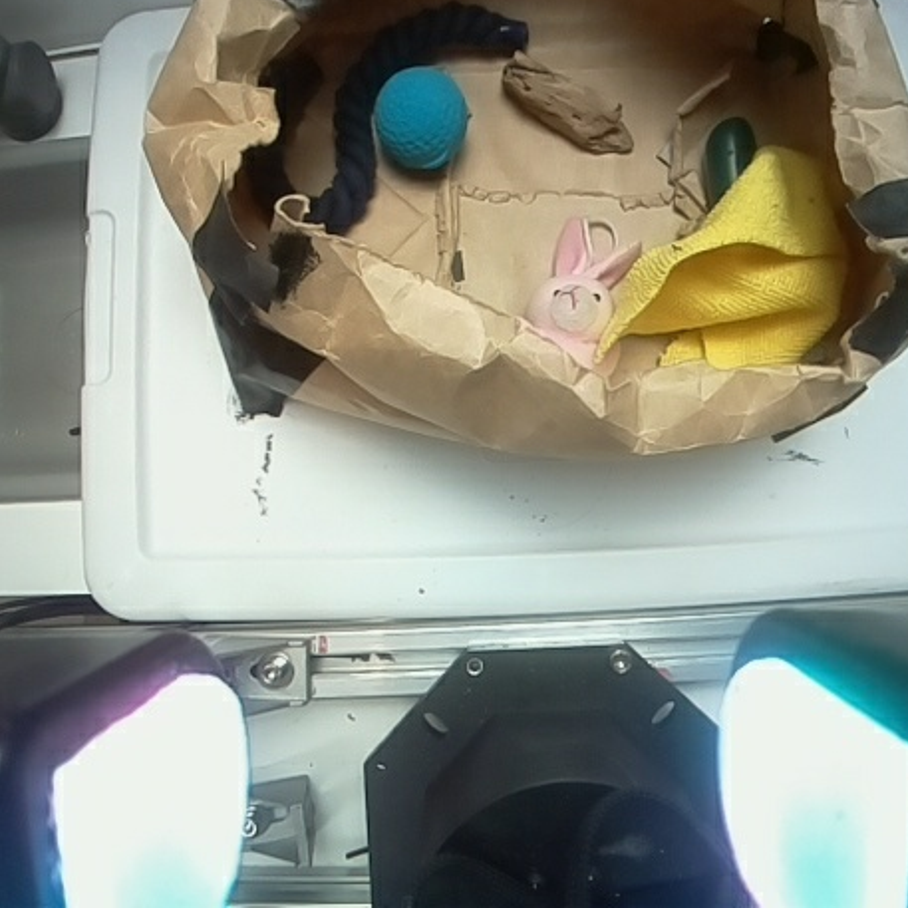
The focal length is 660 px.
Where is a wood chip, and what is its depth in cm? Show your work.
Position in the image: (567, 106)
Endpoints: (503, 70), (632, 145)
Size in pixels = sqrt((632 - 503)^2 + (145 - 70)^2) = 149 px
Physical size ≈ 6.9 cm
Depth = focal length * physical size / size in pixels = 660 * 6.9 / 149 = 30.6 cm
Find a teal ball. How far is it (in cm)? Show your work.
Position in the image: (422, 114)
Endpoints: (402, 72), (441, 170)
Size in pixels = sqrt((441 - 402)^2 + (170 - 72)^2) = 105 px
Physical size ≈ 4.3 cm
Depth = focal length * physical size / size in pixels = 660 * 4.3 / 105 = 27.0 cm
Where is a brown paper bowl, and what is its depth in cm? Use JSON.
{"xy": [455, 364], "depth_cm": 18.2}
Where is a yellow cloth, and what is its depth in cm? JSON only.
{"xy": [742, 265], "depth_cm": 24.8}
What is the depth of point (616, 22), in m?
0.304
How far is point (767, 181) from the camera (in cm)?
24.3
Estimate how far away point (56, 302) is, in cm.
31.7
